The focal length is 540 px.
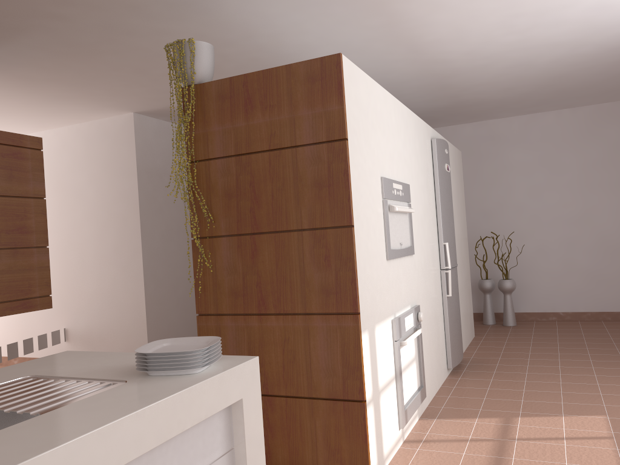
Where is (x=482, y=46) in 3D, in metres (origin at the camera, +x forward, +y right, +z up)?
(3.99, 1.28, 1.38)

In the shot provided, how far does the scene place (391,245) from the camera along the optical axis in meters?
2.99

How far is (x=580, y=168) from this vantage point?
629 cm

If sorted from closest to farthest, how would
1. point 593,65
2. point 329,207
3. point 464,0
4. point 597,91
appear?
point 329,207 < point 464,0 < point 593,65 < point 597,91

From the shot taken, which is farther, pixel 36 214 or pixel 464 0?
pixel 36 214

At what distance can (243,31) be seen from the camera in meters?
3.40

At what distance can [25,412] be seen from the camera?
1245mm

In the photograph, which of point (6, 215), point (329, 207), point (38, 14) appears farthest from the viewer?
point (6, 215)

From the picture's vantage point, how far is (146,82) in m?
4.29

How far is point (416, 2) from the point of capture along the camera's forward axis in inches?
124

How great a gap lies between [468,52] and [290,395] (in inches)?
115

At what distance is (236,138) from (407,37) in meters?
1.69

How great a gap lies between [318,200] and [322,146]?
0.25 metres

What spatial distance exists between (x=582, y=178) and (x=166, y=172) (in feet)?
15.5

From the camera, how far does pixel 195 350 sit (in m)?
1.47

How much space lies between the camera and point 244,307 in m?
2.69

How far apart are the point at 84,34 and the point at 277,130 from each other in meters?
1.56

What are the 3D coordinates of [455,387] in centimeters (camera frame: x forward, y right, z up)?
(395, 107, -114)

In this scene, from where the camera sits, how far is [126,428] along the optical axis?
1.15 m

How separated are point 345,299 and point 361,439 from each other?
0.64 meters

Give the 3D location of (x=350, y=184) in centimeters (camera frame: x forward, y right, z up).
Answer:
(246, 18, 22)

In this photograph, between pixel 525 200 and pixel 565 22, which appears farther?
pixel 525 200
